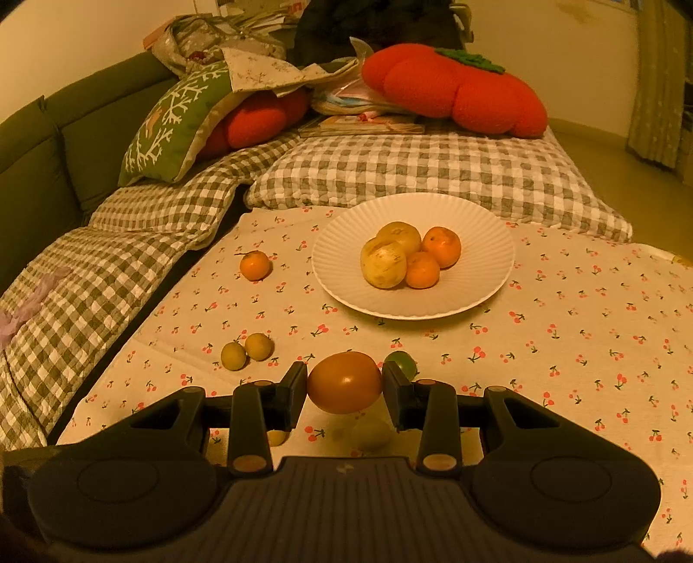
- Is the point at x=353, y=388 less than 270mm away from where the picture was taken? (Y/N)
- Y
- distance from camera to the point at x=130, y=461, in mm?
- Close to 49mm.
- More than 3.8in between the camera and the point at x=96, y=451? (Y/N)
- N
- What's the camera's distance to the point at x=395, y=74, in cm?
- 37.5cm.
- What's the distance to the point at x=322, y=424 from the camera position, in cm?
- 21.1cm.
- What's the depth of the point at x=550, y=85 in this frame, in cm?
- It's 130.4cm away.
